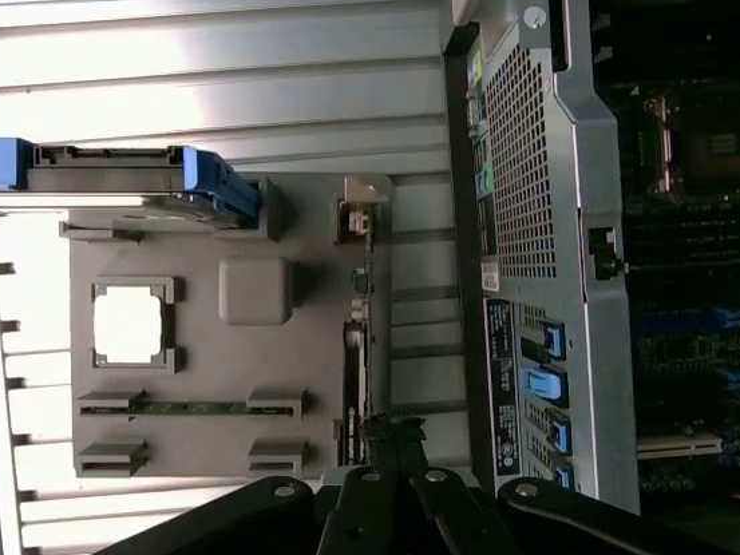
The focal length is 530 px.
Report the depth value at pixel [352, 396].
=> 28.7 cm
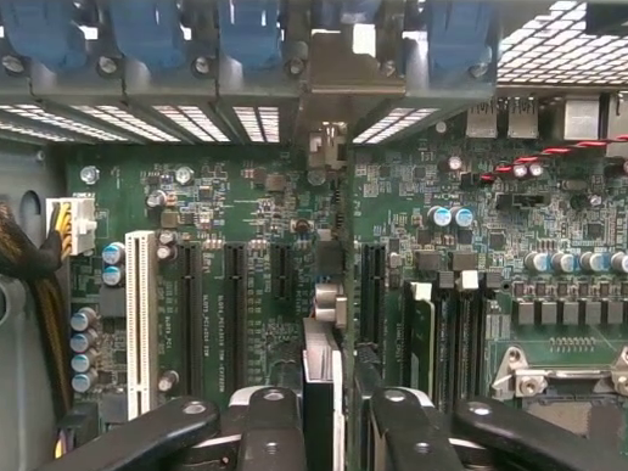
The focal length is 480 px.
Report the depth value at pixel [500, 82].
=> 18.1 cm
